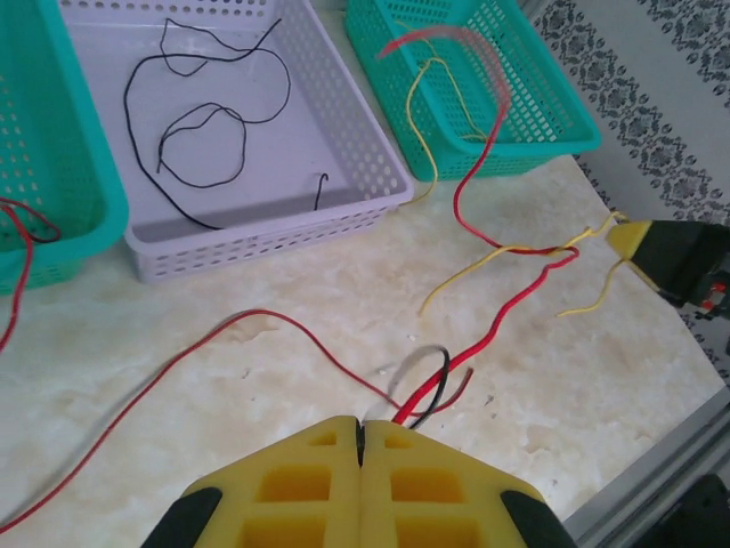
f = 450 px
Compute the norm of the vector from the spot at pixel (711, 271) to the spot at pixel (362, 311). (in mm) 282 millimeters
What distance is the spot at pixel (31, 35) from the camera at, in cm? 35.7 centimeters
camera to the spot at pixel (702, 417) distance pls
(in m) 0.566 meters
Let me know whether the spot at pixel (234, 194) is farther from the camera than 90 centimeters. no
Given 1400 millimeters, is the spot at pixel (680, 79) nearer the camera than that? yes
